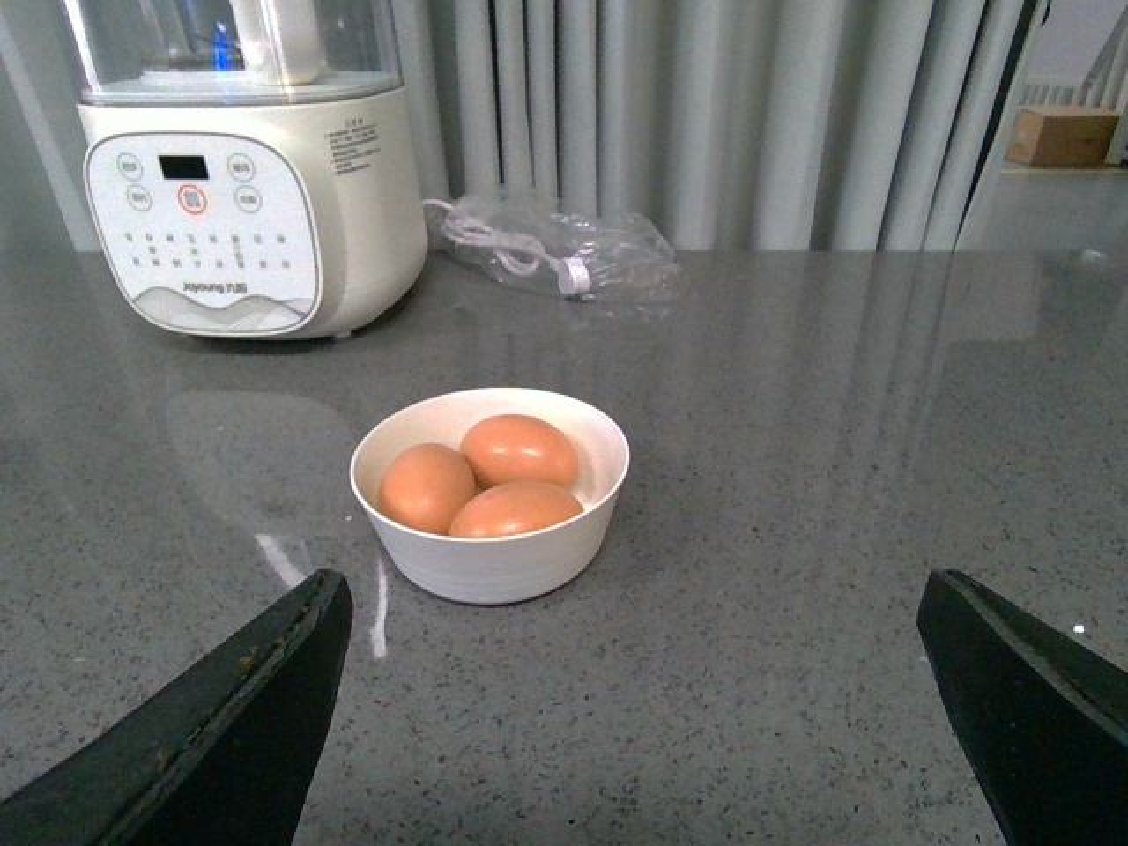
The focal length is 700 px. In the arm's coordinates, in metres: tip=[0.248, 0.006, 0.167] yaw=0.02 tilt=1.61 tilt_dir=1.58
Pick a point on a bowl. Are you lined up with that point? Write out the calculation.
Bowl: at (480, 571)
Where the gripper would land if lowered vertically: below the picture
Gap right in the picture ≈ -0.042 m
Gap up in the picture ≈ 0.130 m
Picture right, in the arm's axes = (cos(yaw), sin(yaw)) = (cos(0.02), sin(0.02)) = (1.000, 0.020)
Picture up, in the arm's axes = (-sin(yaw), cos(yaw)) = (-0.020, 1.000)
Move = gap right × picture right + gap up × picture up = -0.042 × (1.000, 0.020) + 0.130 × (-0.020, 1.000) = (-0.045, 0.129) m
Target = tip + move = (0.248, 0.006) + (-0.045, 0.129) = (0.203, 0.135) m
Length of the move = √((-0.045)² + 0.129²) = 0.137 m
Lined up (within 0.02 m)? 0.137 ≥ 0.02, so no
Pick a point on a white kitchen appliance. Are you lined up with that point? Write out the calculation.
White kitchen appliance: at (252, 184)
Where the gripper would land if lowered vertically: below the picture
Gap right in the picture ≈ -0.198 m
Gap up in the picture ≈ 0.368 m
Picture right, in the arm's axes = (cos(yaw), sin(yaw)) = (cos(0.02), sin(0.02)) = (1.000, 0.020)
Picture up, in the arm's axes = (-sin(yaw), cos(yaw)) = (-0.020, 1.000)
Move = gap right × picture right + gap up × picture up = -0.198 × (1.000, 0.020) + 0.368 × (-0.020, 1.000) = (-0.205, 0.364) m
Target = tip + move = (0.248, 0.006) + (-0.205, 0.364) = (0.043, 0.370) m
Length of the move = √((-0.205)² + 0.364²) = 0.418 m
Lined up (within 0.02 m)? 0.418 ≥ 0.02, so no
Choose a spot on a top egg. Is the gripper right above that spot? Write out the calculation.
Top egg: at (506, 448)
Where the gripper would land if lowered vertically: below the picture
Gap right in the picture ≈ -0.036 m
Gap up in the picture ≈ 0.197 m
Picture right, in the arm's axes = (cos(yaw), sin(yaw)) = (cos(0.02), sin(0.02)) = (1.000, 0.020)
Picture up, in the arm's axes = (-sin(yaw), cos(yaw)) = (-0.020, 1.000)
Move = gap right × picture right + gap up × picture up = -0.036 × (1.000, 0.020) + 0.197 × (-0.020, 1.000) = (-0.040, 0.196) m
Target = tip + move = (0.248, 0.006) + (-0.040, 0.196) = (0.208, 0.202) m
Length of the move = √((-0.040)² + 0.196²) = 0.200 m
Lined up (within 0.02 m)? 0.200 ≥ 0.02, so no
